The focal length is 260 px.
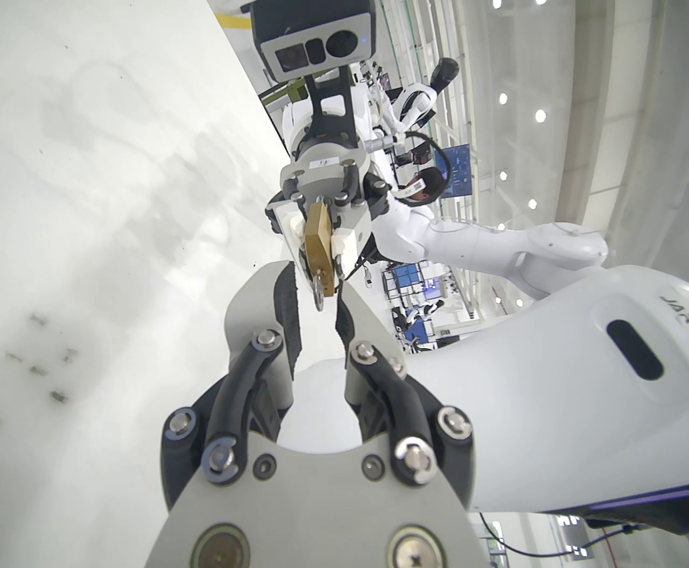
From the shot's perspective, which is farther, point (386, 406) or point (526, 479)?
point (526, 479)

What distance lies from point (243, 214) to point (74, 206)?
219 mm

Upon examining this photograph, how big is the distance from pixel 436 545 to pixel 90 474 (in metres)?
0.20

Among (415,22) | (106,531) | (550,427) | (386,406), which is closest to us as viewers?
(386,406)

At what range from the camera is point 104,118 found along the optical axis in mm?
202

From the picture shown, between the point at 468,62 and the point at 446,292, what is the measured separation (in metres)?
4.27

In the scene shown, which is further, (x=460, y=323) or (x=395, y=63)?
(x=460, y=323)

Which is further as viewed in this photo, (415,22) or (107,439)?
(415,22)

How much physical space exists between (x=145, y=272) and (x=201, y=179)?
15.0 centimetres

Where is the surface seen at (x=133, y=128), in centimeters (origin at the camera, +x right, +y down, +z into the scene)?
(-18.1, -14.8, 22.9)

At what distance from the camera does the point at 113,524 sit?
0.463 ft

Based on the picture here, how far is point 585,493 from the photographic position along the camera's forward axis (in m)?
0.22

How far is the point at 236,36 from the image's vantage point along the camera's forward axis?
1949mm

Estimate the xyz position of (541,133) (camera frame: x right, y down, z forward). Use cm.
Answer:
(357.1, -254.3, 400.9)

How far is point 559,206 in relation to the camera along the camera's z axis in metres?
4.57

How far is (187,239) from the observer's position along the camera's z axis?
0.861 feet

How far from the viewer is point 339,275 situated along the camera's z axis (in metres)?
0.14

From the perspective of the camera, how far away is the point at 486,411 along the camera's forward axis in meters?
0.29

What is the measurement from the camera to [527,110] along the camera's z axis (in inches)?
155.86

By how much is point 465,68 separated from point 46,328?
605.7 centimetres

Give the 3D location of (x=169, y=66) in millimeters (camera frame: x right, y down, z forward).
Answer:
(-191, -268, 292)

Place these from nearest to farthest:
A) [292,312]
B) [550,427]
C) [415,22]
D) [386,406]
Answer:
[386,406]
[292,312]
[550,427]
[415,22]

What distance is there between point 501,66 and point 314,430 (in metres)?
5.93
